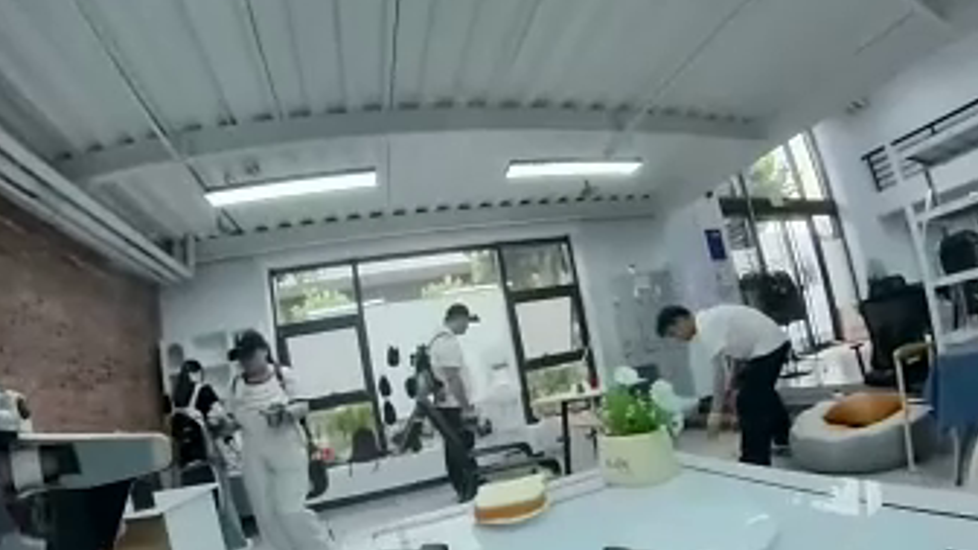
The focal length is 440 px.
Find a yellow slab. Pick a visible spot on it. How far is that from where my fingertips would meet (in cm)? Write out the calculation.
Where the fingertips would meet: pixel (489, 544), depth: about 10.7 cm
Yellow slab: pixel (513, 496), depth: about 59.7 cm
Ahead = object depth - fingertip depth = 59.7 - 10.7 = 49.0 cm
Right of the fingertips: about 0.3 cm
Down from the fingertips: about 16.9 cm
Total distance = sqrt(ahead^2 + right^2 + down^2) = sqrt(49.0^2 + 0.3^2 + 16.9^2) = 51.8 cm
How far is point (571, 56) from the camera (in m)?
2.507
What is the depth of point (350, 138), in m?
2.621
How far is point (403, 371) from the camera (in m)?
4.454
